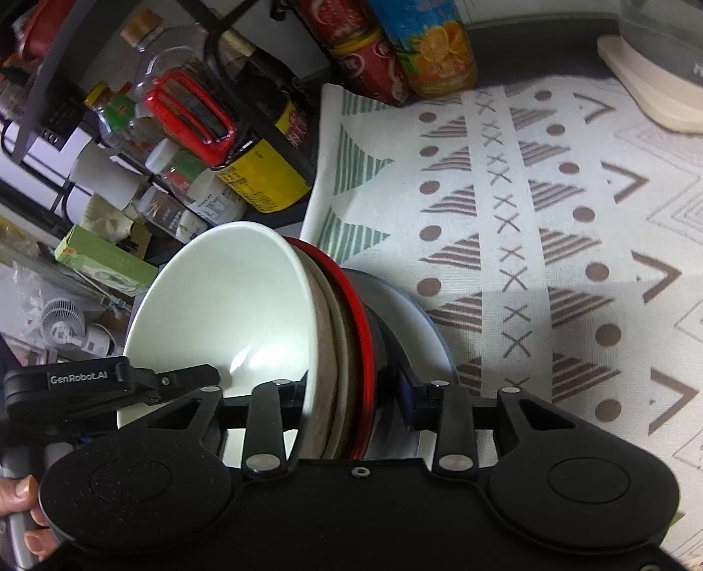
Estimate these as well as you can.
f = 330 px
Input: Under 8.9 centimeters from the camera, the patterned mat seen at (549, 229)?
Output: no
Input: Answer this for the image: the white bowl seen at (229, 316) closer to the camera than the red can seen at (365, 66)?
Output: yes
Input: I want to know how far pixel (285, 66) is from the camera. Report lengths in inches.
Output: 11.3
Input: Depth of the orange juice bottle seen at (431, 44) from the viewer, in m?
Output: 0.235
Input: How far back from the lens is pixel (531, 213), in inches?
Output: 8.3
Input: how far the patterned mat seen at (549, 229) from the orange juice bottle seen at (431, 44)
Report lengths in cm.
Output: 19.8
